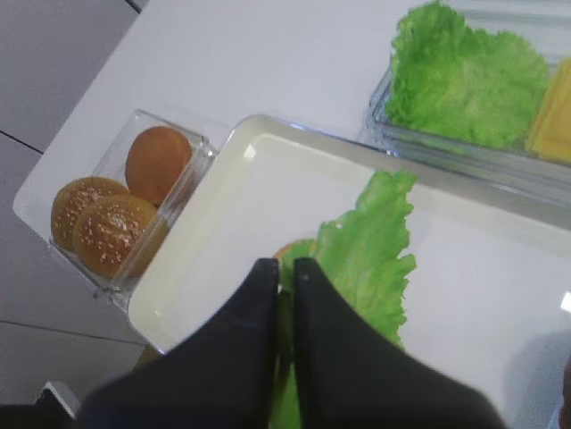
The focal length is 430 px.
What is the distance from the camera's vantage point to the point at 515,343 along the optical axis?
0.971ft

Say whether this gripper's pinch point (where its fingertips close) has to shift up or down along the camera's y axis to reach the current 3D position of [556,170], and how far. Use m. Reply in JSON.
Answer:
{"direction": "up", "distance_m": 0.044}

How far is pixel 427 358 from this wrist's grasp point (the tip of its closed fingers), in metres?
0.237

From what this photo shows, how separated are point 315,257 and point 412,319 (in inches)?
9.20

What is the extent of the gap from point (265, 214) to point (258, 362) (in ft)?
1.214

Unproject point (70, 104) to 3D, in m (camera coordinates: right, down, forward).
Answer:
(-0.504, -0.225, 1.020)

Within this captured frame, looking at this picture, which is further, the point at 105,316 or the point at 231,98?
the point at 105,316

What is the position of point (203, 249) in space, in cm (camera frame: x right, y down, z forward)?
(-8.8, 5.1, 45.4)

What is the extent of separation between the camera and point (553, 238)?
31.1cm

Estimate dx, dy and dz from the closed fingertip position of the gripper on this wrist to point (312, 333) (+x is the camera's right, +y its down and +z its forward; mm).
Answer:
(5, -2, -45)

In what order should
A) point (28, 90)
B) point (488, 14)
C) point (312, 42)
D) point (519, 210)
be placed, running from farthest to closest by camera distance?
point (28, 90), point (312, 42), point (488, 14), point (519, 210)

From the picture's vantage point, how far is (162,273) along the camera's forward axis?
45.1 centimetres

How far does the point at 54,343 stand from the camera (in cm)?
133.0

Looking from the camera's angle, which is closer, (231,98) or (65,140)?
(231,98)

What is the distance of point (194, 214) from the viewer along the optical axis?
1.499 feet

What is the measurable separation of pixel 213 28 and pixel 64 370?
125.6cm

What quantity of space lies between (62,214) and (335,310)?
1.576ft

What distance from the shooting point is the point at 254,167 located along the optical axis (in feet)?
1.536

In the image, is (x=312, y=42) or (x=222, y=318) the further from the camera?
(x=312, y=42)

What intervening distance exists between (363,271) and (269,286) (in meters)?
0.052

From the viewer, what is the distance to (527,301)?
0.303 meters

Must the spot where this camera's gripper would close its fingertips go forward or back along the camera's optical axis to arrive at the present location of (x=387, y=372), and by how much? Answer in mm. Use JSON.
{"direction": "back", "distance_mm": 59}

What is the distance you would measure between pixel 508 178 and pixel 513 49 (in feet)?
0.371

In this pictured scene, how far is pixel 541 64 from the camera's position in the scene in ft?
1.105

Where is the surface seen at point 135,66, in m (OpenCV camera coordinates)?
(-0.232, -0.204, 0.667)

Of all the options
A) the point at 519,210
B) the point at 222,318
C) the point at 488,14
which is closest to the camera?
the point at 222,318

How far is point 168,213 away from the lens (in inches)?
17.69
